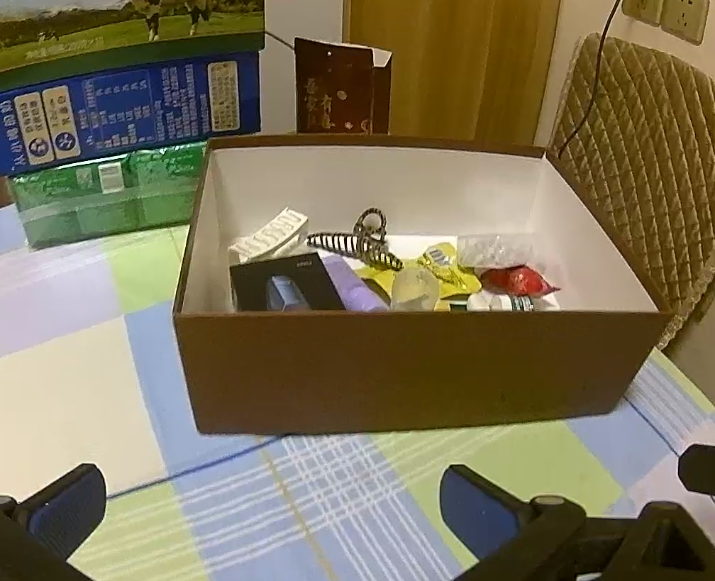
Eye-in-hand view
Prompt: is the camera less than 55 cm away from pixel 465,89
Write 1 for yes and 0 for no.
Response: 0

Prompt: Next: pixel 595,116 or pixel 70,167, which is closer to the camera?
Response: Pixel 70,167.

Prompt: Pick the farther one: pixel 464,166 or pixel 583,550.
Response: Pixel 464,166.

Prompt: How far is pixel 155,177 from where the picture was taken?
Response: 51.0 cm.

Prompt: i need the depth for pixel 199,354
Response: 30.7 cm.

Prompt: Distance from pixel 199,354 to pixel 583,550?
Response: 26.4 cm.

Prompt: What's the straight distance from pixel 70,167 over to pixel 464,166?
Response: 40.0 cm.

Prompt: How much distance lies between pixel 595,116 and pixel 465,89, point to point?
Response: 25.2 cm.

